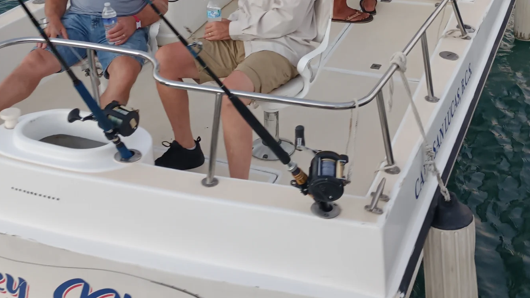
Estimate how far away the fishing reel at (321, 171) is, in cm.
218.0
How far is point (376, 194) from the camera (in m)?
2.295
